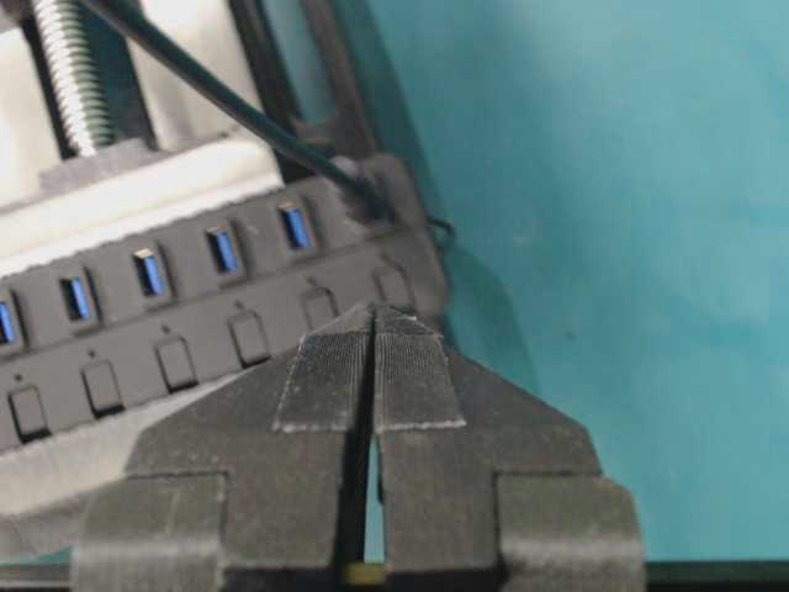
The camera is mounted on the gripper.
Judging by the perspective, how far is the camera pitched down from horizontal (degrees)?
82
